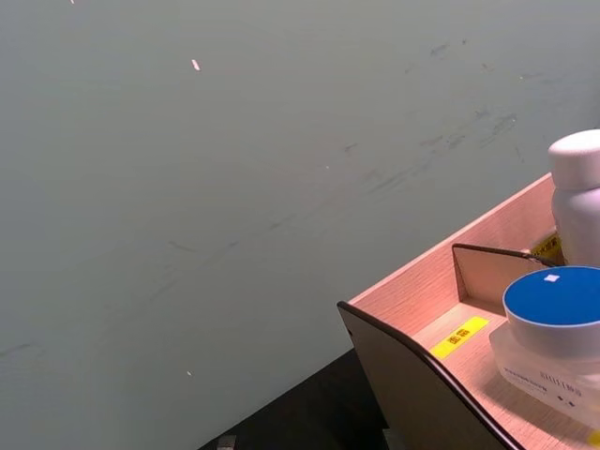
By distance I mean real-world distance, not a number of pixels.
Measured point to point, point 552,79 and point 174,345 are 57 cm apart.
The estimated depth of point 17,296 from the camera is 33 cm.
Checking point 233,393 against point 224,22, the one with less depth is point 224,22.
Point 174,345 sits 39 cm from the camera.
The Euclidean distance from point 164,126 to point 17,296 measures 21 cm.
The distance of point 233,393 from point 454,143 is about 39 cm.
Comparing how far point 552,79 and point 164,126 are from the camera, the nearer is point 164,126.
